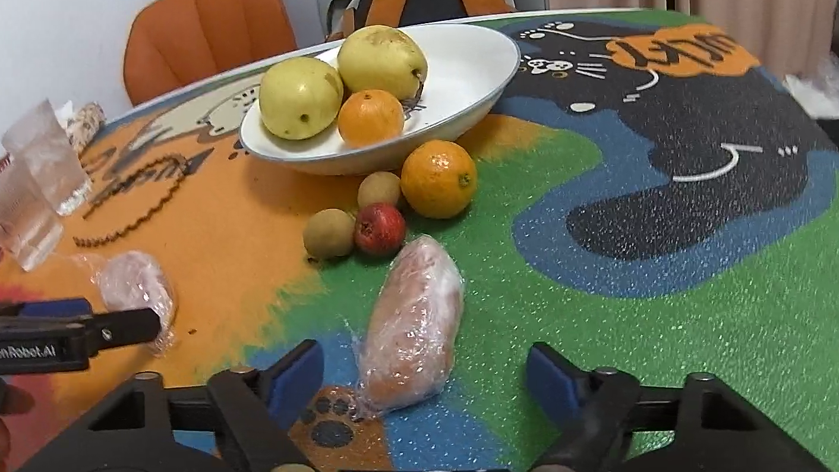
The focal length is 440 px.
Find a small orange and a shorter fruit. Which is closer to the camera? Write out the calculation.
Small orange: pixel (369, 116), depth ≈ 26.4 cm
Shorter fruit: pixel (379, 223), depth ≈ 21.0 cm
Depths: 21.0 < 26.4
Answer: shorter fruit
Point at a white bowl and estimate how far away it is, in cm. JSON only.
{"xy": [472, 62], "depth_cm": 32.1}
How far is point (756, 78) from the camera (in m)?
0.270
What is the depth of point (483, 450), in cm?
14.4
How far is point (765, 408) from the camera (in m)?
0.121
